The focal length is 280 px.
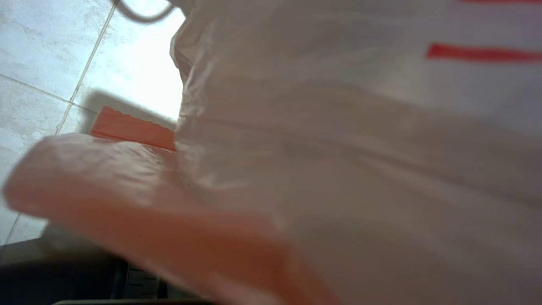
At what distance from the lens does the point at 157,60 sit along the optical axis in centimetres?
31.6

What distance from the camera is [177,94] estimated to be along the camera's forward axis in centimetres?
35.2

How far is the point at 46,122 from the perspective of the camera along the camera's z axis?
335 mm

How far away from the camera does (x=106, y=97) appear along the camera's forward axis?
13.06 inches

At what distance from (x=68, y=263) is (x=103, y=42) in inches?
18.14

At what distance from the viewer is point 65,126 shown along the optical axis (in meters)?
0.344

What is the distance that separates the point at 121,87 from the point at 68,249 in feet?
1.206

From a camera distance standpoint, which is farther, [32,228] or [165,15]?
[32,228]

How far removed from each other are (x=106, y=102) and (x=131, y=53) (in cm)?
7.4

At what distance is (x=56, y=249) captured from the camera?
19.54 inches

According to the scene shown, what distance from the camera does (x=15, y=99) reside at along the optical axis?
30.9cm

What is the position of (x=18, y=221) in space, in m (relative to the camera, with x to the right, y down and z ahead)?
(-0.402, 0.107, 0.431)

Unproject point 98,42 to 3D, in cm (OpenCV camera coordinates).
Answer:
(-18.4, -11.9, 29.0)

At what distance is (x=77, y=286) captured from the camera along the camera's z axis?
48.6 cm

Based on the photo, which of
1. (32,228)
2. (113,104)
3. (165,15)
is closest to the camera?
(165,15)

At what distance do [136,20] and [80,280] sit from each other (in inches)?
19.06

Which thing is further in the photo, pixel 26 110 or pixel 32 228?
pixel 32 228

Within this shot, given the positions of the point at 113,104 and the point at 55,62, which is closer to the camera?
the point at 55,62

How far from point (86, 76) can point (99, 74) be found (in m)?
0.014

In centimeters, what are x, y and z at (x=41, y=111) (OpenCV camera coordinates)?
(-27.4, -5.1, 32.4)

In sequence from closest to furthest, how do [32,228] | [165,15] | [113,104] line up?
1. [165,15]
2. [113,104]
3. [32,228]

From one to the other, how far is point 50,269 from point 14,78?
0.409m

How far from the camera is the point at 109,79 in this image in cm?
31.8
